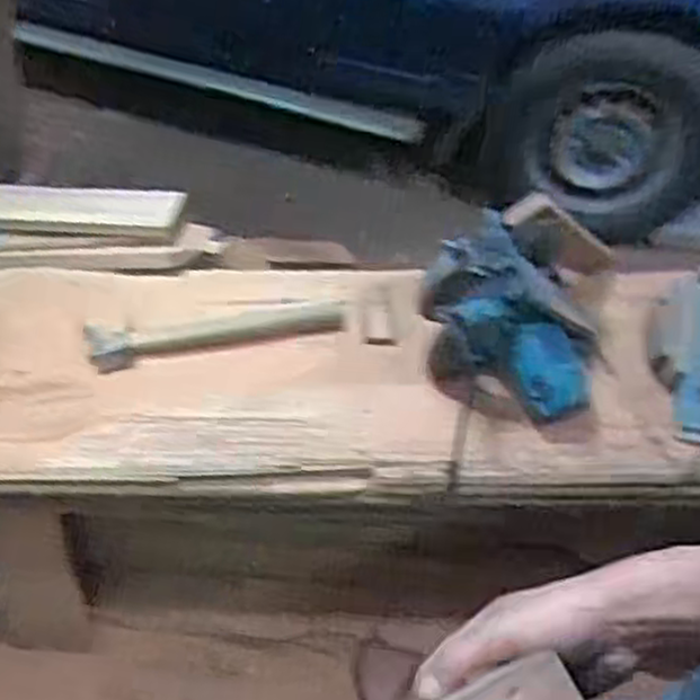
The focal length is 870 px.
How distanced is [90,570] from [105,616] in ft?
0.315

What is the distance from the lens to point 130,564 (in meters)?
1.434

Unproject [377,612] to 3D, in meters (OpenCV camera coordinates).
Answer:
(0.038, 0.453, 1.495)

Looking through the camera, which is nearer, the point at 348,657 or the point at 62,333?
the point at 62,333

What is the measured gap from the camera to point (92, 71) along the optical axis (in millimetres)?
2641

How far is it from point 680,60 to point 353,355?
4.942 feet

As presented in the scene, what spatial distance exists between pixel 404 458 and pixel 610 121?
1658 mm

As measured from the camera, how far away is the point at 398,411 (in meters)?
1.101

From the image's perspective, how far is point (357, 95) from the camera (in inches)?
99.92

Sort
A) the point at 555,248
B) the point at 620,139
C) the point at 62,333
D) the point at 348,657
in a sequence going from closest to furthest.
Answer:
the point at 62,333, the point at 555,248, the point at 348,657, the point at 620,139

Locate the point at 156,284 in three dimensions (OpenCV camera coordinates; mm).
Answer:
(-291, -95, 1266)

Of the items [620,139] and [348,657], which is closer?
[348,657]

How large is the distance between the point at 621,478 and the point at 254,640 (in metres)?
0.727

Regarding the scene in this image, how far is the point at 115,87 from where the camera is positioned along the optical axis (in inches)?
106.14

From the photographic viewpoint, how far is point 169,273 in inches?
51.23

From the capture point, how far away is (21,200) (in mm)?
1424

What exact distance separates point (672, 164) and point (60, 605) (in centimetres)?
192.9

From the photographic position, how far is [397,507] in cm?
110.0

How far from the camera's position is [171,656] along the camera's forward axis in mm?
1478

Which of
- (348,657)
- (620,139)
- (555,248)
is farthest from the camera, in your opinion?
(620,139)

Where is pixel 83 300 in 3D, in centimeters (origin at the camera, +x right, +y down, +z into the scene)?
(-38.9, -7.1, 122.5)

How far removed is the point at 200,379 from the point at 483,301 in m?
0.376

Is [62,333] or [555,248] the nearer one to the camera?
[62,333]
